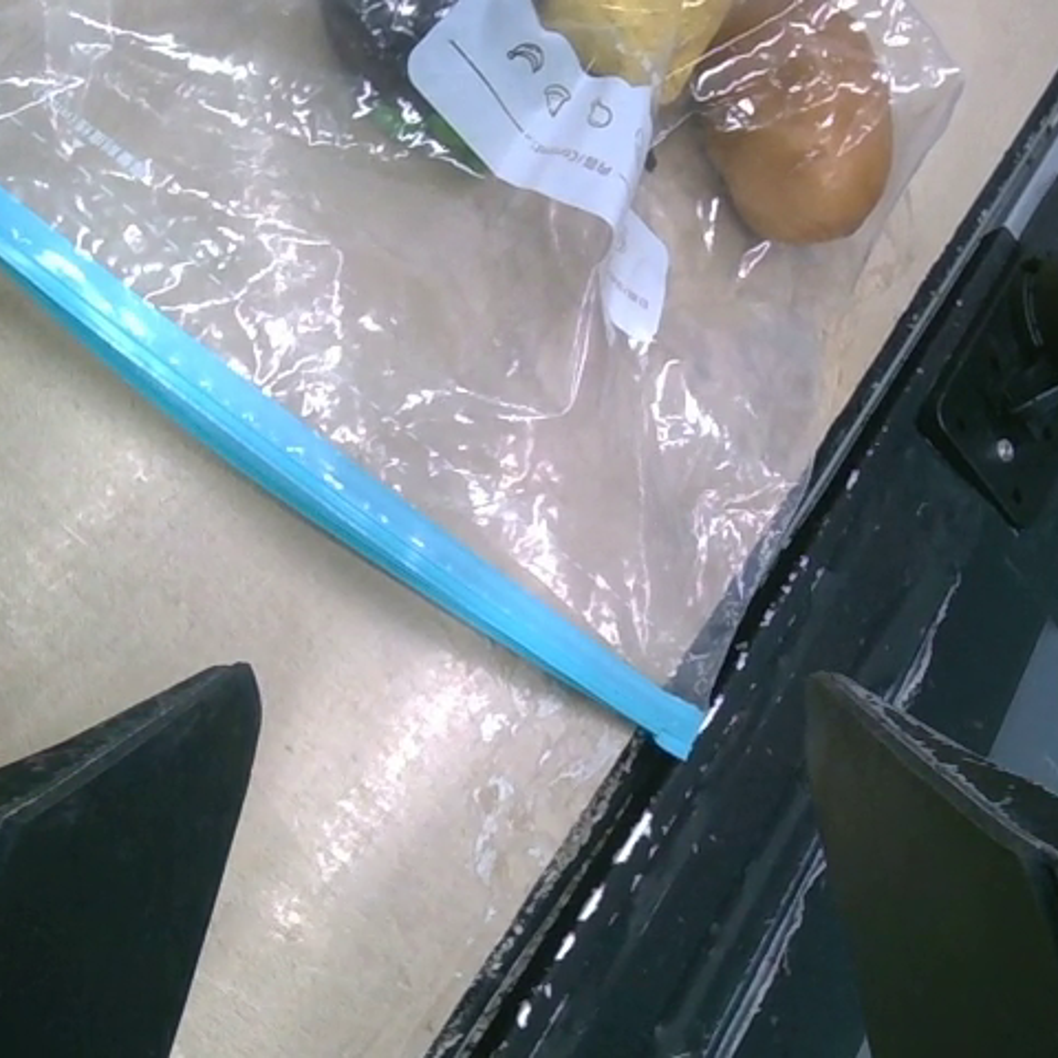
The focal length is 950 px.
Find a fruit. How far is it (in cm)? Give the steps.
Position in the image: (792, 87)
Edge pixels: (705, 142), (887, 95)
Apparent span = sqrt((887 - 705)**2 + (142 - 95)**2) = 188 px
Physical span ~ 6.3 cm
Distance = focal length * physical span / apparent span = 950 * 6.3 / 188 = 31.8 cm
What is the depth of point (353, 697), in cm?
25.0
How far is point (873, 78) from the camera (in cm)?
32.0
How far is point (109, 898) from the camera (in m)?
0.10
